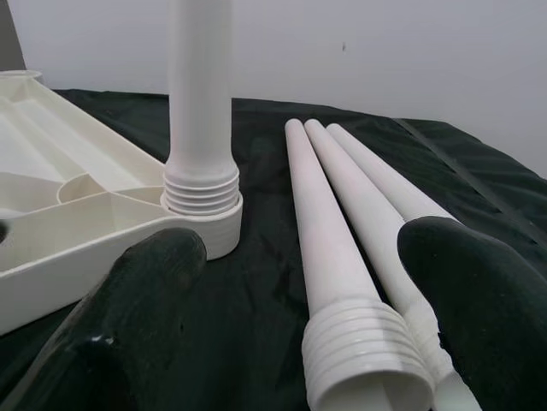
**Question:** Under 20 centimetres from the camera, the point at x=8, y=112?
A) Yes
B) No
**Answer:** B)

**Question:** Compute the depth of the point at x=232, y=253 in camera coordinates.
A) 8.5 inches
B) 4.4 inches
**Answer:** A)

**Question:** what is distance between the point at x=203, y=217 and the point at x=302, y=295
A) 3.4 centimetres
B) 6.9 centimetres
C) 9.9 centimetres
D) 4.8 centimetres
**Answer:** B)

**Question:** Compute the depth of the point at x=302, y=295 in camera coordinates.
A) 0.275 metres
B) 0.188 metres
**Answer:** B)

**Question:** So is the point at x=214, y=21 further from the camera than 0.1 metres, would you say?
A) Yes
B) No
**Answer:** A)

